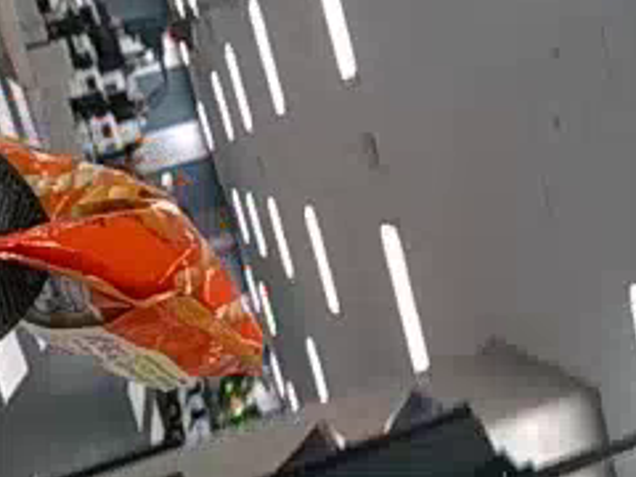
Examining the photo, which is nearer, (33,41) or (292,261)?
(33,41)

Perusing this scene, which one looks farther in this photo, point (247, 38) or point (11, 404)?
point (247, 38)

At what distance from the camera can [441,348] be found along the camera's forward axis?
420.9cm

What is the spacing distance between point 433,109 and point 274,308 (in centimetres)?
888.8

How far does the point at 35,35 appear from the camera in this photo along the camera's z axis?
20.278 ft

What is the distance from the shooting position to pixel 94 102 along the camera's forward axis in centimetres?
861.7

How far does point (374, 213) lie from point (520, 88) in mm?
2221

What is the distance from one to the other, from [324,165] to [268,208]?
12.304 feet

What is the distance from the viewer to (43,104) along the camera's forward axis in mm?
6317

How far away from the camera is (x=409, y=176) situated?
3.877 metres

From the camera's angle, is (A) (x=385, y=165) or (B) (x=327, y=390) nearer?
(A) (x=385, y=165)

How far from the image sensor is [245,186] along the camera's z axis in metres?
10.905

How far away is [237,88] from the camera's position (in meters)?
8.646

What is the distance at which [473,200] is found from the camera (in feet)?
10.459

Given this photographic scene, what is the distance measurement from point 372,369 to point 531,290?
11.190 feet

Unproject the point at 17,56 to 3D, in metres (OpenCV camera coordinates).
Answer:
(-3.135, -1.911, 5.620)

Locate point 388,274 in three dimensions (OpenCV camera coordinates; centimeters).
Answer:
(55.3, 29.5, 484.8)
